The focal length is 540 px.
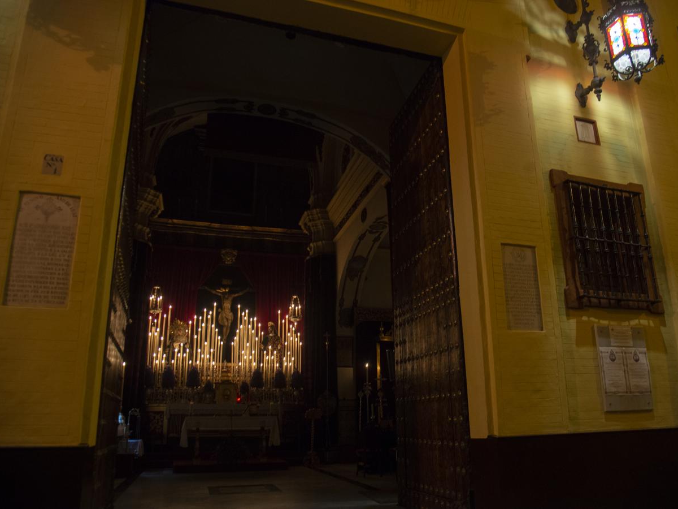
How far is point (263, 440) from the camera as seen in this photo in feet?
33.1

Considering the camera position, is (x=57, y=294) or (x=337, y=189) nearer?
(x=57, y=294)

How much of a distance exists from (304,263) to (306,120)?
650 centimetres

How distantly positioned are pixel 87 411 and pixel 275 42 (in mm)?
5346

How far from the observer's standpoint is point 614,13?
495 cm

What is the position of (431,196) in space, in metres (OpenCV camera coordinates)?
(0.88, -0.55, 5.10)

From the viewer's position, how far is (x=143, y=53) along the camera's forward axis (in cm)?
428

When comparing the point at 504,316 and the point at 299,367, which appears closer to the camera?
the point at 504,316

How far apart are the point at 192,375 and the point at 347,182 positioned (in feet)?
16.8

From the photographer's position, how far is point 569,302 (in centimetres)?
443

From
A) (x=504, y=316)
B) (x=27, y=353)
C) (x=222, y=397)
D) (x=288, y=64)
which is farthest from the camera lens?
(x=222, y=397)

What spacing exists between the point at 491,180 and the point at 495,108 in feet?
2.36

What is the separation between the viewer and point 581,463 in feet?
13.4

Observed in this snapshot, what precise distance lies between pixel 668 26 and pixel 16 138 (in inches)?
259

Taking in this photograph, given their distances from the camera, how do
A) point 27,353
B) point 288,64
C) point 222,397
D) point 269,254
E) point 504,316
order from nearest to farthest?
point 27,353 → point 504,316 → point 288,64 → point 222,397 → point 269,254

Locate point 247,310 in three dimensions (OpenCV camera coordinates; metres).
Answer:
(-2.12, 1.29, 12.52)

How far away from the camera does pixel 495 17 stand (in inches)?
199

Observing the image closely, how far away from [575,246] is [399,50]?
2.42 metres

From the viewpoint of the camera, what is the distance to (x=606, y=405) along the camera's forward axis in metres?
4.29

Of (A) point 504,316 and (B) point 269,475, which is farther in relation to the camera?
(B) point 269,475

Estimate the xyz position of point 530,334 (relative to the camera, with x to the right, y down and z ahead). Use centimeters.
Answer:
(152, 63, 422)

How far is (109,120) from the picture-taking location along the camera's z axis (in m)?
3.80

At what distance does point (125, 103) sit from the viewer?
3.96 metres
